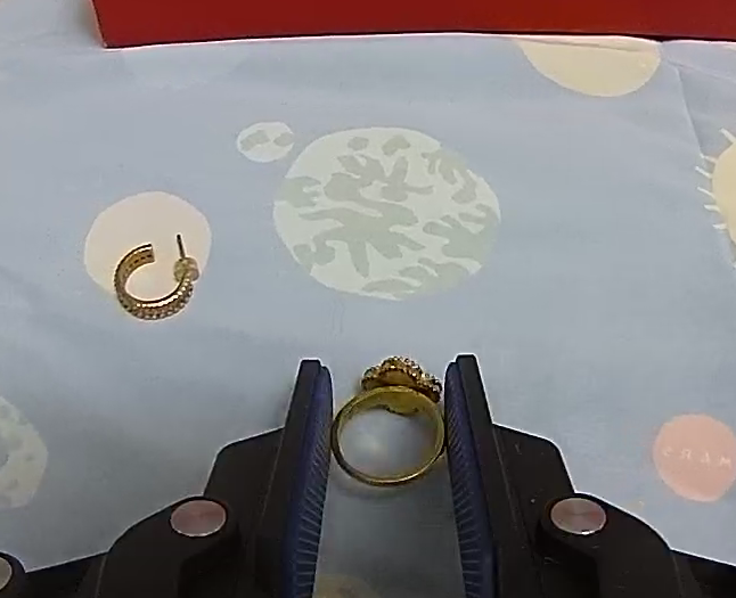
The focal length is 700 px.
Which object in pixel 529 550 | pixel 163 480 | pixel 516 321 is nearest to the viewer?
pixel 529 550

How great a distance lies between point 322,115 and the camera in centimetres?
17.7

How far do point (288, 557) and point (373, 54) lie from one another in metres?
0.150

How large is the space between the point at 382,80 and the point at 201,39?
5.4 cm

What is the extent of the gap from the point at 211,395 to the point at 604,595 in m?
0.091

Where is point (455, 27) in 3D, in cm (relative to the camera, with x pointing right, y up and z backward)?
(2.5, 7.9, -19.4)

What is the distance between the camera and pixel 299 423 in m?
0.102

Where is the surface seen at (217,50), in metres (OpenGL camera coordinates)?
(-0.043, 0.069, -0.188)

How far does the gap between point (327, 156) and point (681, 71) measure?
115 mm

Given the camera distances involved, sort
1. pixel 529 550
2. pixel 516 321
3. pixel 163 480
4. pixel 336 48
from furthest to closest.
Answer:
1. pixel 336 48
2. pixel 516 321
3. pixel 163 480
4. pixel 529 550

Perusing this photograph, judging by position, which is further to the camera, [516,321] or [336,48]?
[336,48]

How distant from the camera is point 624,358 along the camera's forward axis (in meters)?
0.145

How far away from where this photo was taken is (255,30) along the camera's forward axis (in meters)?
0.189

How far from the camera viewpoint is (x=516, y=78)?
0.615 feet

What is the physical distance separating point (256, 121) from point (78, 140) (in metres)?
0.048

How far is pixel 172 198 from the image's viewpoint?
0.161 meters

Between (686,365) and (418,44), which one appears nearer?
(686,365)

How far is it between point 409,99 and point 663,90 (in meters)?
0.078

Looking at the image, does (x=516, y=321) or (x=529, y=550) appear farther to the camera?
(x=516, y=321)

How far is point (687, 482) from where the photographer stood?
131mm

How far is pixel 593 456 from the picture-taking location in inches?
5.26

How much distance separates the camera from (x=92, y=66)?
183 millimetres

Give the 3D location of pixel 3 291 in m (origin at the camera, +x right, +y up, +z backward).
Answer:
(-0.083, 0.000, -0.146)
